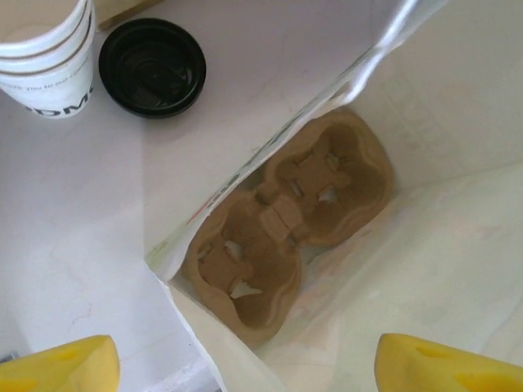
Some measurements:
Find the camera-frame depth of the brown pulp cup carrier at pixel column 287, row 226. 32.3 cm
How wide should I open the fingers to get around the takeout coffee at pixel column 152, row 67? 8.9 cm
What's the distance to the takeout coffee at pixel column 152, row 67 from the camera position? 33.1 cm
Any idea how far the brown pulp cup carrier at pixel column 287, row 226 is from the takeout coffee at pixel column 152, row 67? 18.7 cm
